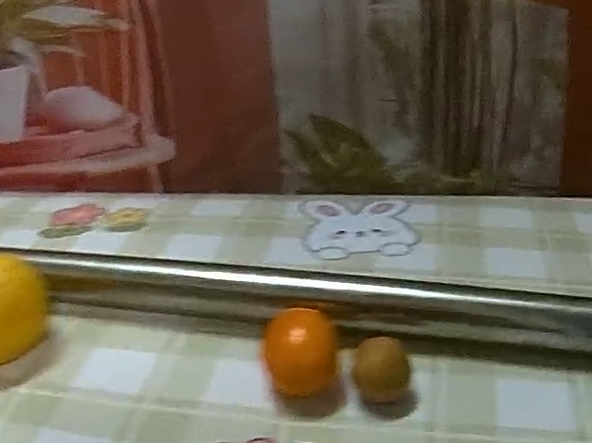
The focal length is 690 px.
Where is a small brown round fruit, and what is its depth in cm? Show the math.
Pixel: (381, 367)
Edge pixels: (381, 337), (381, 405)
Apparent span = 405 - 337 = 68 px
Physical span ≈ 2.9 cm
Depth = focal length · physical span / apparent span = 690 · 2.9 / 68 = 29.4 cm
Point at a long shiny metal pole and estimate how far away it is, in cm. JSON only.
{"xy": [425, 295], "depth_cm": 31.4}
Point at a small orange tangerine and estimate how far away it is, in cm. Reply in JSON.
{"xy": [301, 351], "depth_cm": 29.3}
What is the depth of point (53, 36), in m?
0.665
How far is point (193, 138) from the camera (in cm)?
70.6
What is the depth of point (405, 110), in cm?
63.6
